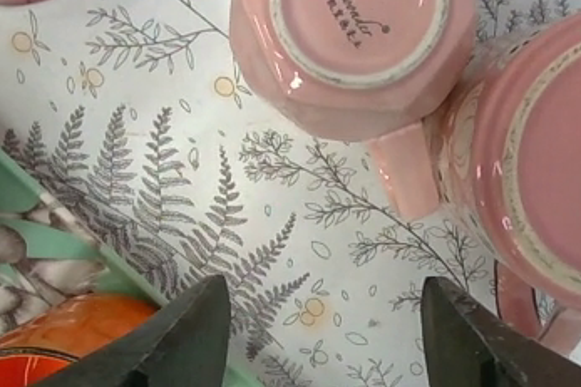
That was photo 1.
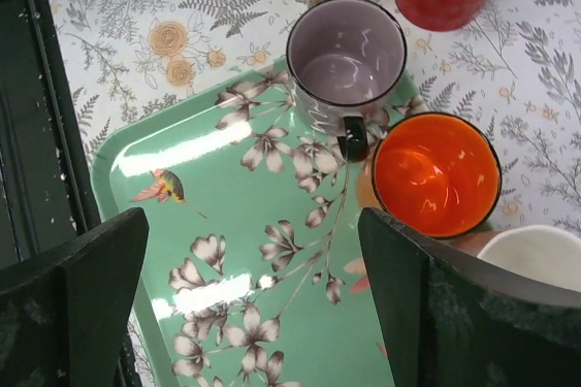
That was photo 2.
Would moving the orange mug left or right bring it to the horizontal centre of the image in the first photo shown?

right

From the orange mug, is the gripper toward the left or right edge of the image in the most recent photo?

left

